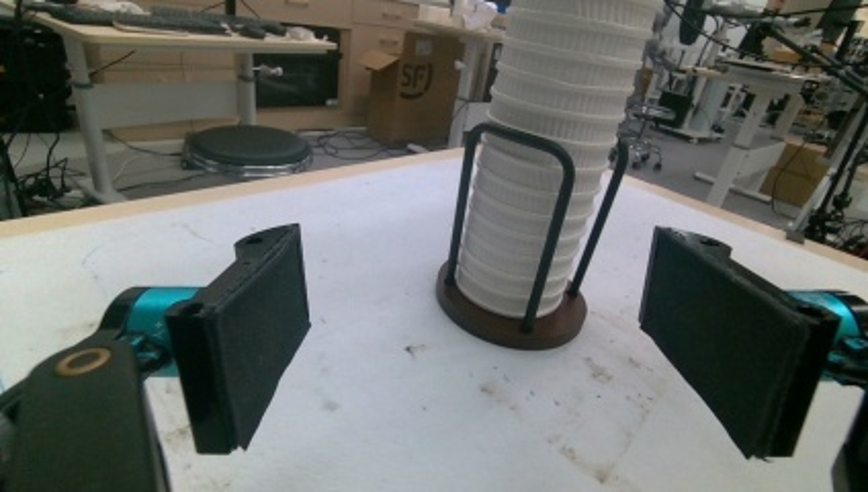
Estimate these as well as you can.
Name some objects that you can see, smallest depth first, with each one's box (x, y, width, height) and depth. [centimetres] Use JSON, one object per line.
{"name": "white paper cup stack", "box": [457, 0, 206, 318], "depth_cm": 22.1}
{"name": "white desk", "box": [0, 150, 868, 342], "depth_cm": 23.3}
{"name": "black metal cup holder", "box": [436, 123, 192, 228], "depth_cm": 27.8}
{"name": "black round stool", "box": [182, 125, 131, 53], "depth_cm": 112.6}
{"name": "white desk", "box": [27, 14, 309, 189], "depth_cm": 158.4}
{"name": "white desk", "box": [416, 20, 86, 128], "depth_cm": 236.0}
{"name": "white desk", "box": [690, 66, 129, 141], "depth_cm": 253.0}
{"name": "brown cardboard box", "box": [358, 33, 105, 111], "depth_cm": 263.6}
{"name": "brown cardboard box", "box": [760, 141, 69, 66], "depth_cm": 290.4}

